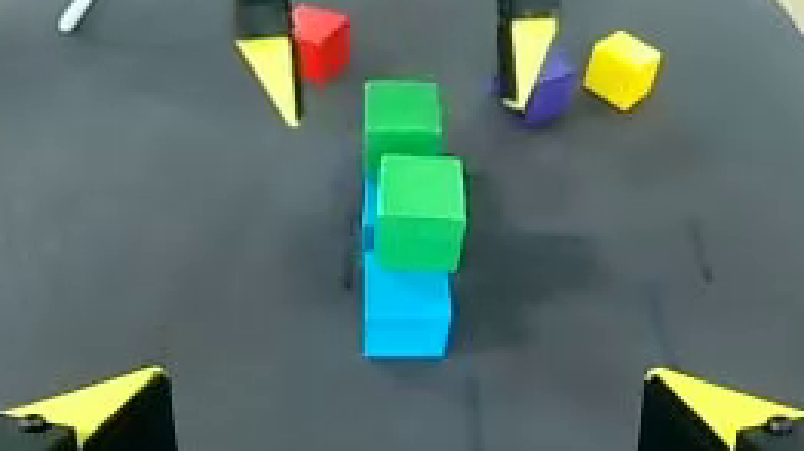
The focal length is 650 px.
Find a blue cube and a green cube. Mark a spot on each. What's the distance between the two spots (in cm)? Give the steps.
Blue cube: pixel (406, 305), depth ≈ 22.3 cm
Green cube: pixel (421, 188), depth ≈ 22.3 cm
Offset across the image ≈ 4.1 cm
Depth offset = 22.3 - 22.3 = 0.0 cm
Total distance = sqrt(offset across the image^2 + depth offset^2) = sqrt(4.1^2 + 0.0^2) = 4.1 cm
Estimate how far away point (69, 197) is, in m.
0.278
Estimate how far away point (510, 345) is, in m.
0.246
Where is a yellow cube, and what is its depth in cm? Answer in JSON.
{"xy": [627, 65], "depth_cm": 35.3}
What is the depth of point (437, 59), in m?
0.386
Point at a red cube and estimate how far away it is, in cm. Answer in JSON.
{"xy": [320, 29], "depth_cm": 34.8}
